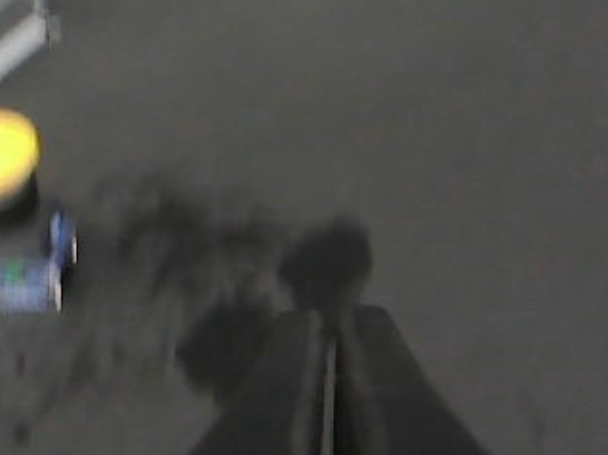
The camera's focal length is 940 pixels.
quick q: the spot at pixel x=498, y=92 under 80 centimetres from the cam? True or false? true
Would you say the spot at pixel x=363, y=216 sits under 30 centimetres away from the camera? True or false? false
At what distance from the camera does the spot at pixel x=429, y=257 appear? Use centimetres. Estimated at 40.7 centimetres.
